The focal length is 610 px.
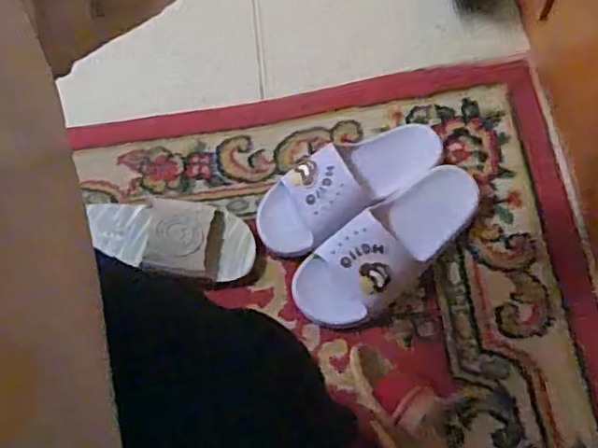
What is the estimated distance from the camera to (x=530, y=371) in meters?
0.726

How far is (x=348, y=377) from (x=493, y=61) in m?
0.493

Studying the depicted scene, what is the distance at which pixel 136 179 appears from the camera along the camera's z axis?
2.857ft

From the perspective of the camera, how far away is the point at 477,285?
777 millimetres

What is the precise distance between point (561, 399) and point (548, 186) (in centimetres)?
26.9

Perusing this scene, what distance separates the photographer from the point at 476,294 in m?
0.770

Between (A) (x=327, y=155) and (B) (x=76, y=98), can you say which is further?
(B) (x=76, y=98)

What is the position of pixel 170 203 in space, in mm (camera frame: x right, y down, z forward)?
(-173, -28, 828)

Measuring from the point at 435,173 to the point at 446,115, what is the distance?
0.390ft

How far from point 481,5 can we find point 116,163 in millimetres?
581

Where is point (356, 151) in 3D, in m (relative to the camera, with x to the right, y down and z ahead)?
(0.078, -0.098, 0.832)

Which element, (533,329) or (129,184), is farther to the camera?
(129,184)

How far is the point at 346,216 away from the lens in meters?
0.754

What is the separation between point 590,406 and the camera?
2.295 ft

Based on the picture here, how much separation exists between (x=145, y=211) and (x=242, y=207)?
0.130 metres

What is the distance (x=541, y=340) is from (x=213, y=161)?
1.614 ft

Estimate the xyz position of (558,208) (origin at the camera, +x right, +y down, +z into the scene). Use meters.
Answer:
(0.331, -0.020, 0.783)

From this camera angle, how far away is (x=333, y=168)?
30.12 inches

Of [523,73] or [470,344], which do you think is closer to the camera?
[470,344]

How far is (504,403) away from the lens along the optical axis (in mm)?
719

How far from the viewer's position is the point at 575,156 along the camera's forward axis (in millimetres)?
886
